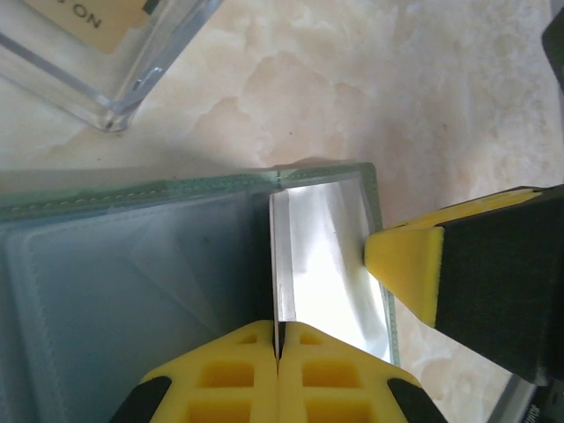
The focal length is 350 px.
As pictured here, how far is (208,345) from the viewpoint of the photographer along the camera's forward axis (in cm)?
7.6

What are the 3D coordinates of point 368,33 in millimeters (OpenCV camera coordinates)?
(44, -85, 163)

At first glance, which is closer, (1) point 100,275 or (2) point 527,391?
(1) point 100,275

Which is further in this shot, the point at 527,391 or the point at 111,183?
the point at 527,391

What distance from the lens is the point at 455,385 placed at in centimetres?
21.4

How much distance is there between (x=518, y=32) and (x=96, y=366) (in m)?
0.388

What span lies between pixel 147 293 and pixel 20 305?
28 millimetres

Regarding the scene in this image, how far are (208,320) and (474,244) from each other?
86 millimetres

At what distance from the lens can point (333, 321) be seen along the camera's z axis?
0.459ft

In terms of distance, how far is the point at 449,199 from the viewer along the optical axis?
0.214 metres

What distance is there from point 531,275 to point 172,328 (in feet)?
0.345

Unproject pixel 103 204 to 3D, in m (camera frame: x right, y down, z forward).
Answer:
(-0.044, -0.003, 0.088)

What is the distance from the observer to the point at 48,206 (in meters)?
0.082

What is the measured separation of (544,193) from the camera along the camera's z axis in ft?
0.363

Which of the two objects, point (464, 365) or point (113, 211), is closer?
point (113, 211)

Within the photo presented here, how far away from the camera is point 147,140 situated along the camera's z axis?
0.320 ft

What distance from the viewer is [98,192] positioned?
89 millimetres
